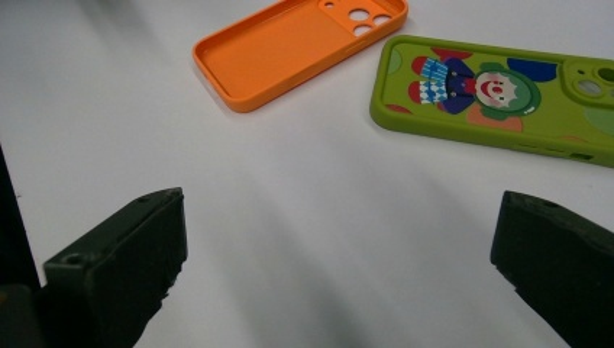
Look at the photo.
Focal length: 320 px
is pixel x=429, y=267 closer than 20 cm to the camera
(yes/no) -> yes
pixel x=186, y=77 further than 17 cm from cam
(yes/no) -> yes
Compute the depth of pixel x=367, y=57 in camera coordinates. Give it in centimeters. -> 22.5 cm
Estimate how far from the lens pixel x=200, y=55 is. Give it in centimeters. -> 23.4 cm
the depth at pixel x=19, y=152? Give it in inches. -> 8.0 in
